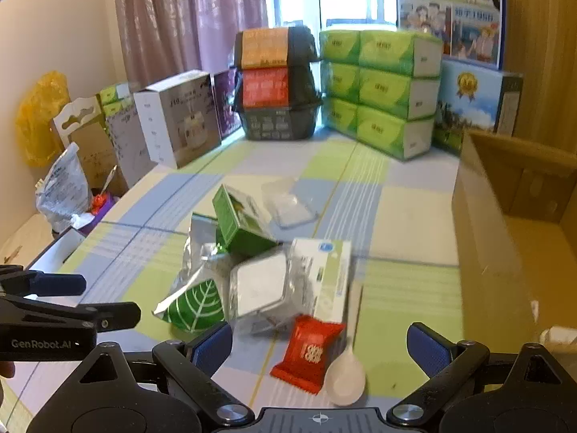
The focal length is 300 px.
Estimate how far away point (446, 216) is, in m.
0.414
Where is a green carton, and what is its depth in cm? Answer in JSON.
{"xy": [237, 221], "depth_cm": 33.0}
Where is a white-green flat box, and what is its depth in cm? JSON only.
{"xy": [327, 269], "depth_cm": 31.9}
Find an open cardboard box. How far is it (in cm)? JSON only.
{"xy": [541, 233], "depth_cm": 37.5}
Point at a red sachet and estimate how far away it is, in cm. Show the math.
Location: (309, 351)
Edges: (289, 342), (330, 360)
Apparent size = √((330 - 289)² + (360 - 342)²) = 45 px
Actual size ≈ 3.8 cm
Distance = focal length · actual size / apparent size = 300 · 3.8 / 45 = 25.3 cm
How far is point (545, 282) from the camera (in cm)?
30.9
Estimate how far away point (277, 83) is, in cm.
53.9
